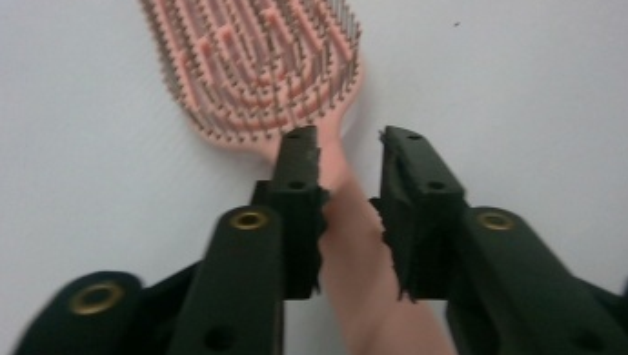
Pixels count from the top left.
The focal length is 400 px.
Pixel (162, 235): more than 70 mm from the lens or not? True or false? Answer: True
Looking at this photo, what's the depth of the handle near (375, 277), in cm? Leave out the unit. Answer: 10.1
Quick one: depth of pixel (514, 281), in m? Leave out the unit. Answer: 0.060
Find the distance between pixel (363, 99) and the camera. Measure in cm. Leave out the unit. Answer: 15.5
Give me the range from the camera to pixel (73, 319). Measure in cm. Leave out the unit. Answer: 5.8
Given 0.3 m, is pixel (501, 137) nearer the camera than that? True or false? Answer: True
